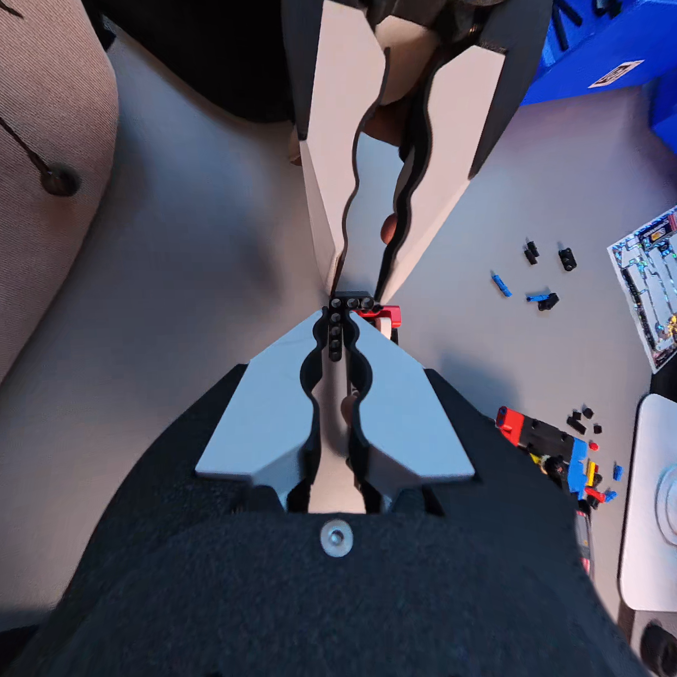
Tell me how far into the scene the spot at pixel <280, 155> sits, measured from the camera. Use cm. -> 20.4
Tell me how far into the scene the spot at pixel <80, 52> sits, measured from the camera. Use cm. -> 12.8
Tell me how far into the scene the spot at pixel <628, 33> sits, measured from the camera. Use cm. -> 21.6
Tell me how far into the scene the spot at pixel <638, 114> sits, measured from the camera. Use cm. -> 35.6
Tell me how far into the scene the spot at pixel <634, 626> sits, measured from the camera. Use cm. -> 29.8
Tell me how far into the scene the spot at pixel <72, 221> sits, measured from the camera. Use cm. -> 14.5
